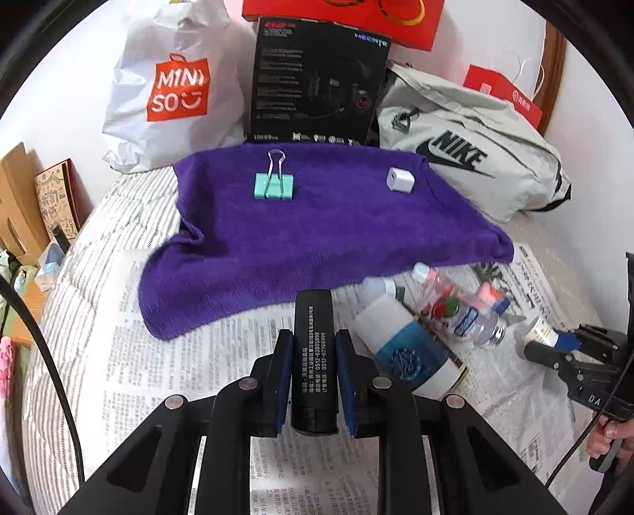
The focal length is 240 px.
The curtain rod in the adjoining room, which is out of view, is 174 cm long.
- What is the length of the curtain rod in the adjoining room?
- 174 cm
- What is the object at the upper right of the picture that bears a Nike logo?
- It is a pale fabric bag with a black strap.
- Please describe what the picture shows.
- A robotic gripper faces a surface covered with newspaper, on which lie a purple towel, a teal binder clip, a small white cube, several bottles and a tube, with bags and a black box behind them.
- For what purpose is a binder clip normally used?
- Holding sheets of paper together
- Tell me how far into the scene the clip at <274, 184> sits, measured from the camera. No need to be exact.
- 248 millimeters.
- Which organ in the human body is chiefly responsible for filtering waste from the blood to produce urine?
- The kidneys filter waste from the blood to produce urine.
